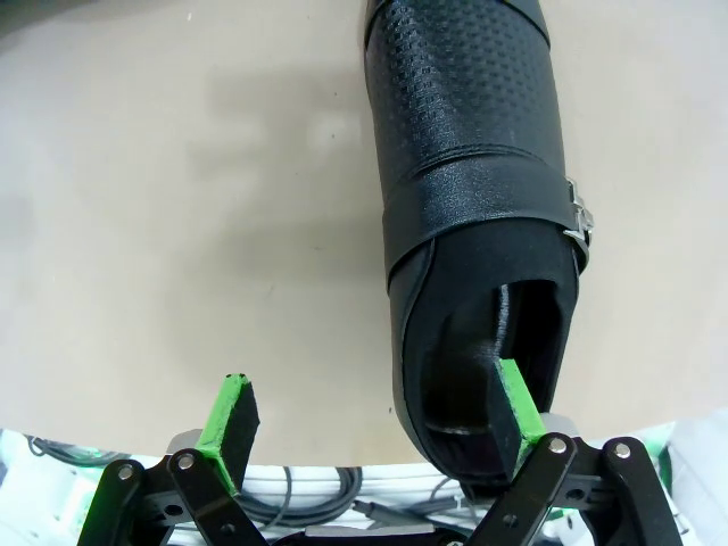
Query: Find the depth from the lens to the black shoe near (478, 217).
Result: It's roughly 118 millimetres from the lens.
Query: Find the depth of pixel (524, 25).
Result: It's roughly 136 millimetres from the lens.
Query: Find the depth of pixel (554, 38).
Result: It's roughly 171 millimetres from the lens.
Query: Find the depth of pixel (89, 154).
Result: It's roughly 177 millimetres from the lens.
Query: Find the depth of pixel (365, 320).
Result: It's roughly 224 millimetres from the lens.
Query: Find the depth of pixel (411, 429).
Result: It's roughly 149 millimetres from the lens.
